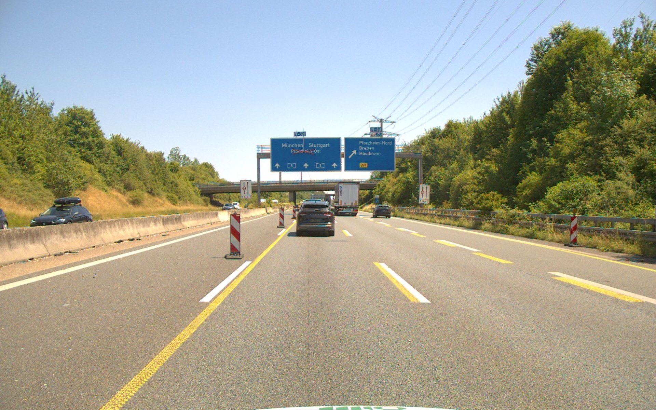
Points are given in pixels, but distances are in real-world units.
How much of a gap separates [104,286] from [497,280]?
24.9ft

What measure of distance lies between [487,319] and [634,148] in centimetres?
2238

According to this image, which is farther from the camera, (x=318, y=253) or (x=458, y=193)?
(x=458, y=193)

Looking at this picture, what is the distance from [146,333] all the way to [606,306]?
21.9 ft

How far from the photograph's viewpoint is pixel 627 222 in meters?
21.3

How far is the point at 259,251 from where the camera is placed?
1756cm

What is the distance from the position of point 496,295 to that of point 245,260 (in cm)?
754

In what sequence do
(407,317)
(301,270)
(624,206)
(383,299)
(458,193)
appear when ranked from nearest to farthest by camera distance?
1. (407,317)
2. (383,299)
3. (301,270)
4. (624,206)
5. (458,193)

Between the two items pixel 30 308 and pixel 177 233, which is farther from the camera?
pixel 177 233

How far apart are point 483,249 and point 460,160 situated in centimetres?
4713

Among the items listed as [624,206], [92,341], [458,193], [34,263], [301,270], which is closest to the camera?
[92,341]

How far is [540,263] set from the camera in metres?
14.9

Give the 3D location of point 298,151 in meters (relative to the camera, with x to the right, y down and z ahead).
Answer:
(-4.56, -6.26, 72.25)

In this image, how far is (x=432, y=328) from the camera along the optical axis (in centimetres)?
679

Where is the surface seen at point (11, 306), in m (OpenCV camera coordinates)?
(-4.64, 1.44, 7.96)

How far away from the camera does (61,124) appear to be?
78.5 metres

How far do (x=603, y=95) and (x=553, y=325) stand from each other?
27469mm

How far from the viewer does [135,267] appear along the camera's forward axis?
12807mm

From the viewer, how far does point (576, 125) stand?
35197 mm

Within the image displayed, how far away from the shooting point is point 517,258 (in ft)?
52.9

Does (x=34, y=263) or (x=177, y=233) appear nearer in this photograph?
(x=34, y=263)

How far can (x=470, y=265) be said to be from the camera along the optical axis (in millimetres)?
14190

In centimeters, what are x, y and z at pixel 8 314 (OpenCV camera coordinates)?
(-439, 145, 744)
